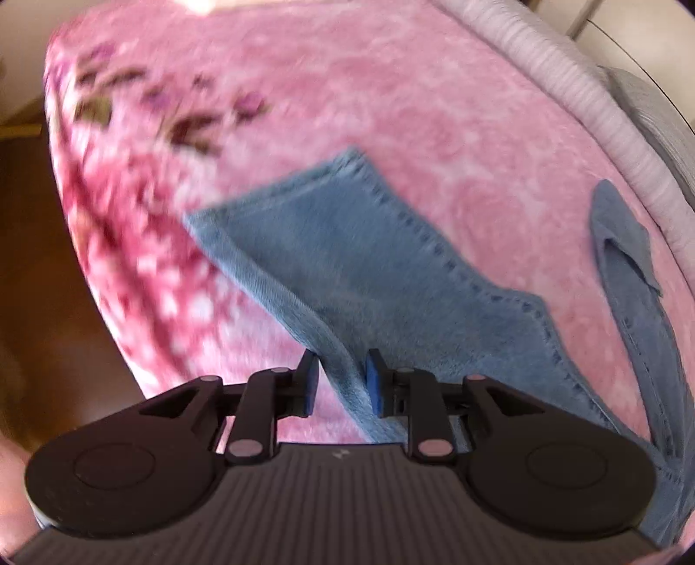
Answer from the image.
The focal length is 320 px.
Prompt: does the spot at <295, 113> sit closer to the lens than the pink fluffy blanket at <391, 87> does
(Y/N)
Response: Y

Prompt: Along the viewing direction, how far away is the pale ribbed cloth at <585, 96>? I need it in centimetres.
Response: 47.0 centimetres

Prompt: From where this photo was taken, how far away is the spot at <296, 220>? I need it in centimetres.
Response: 22.1 centimetres

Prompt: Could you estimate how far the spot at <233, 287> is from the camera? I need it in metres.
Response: 0.206 metres

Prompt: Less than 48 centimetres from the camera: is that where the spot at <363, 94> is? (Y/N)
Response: Y

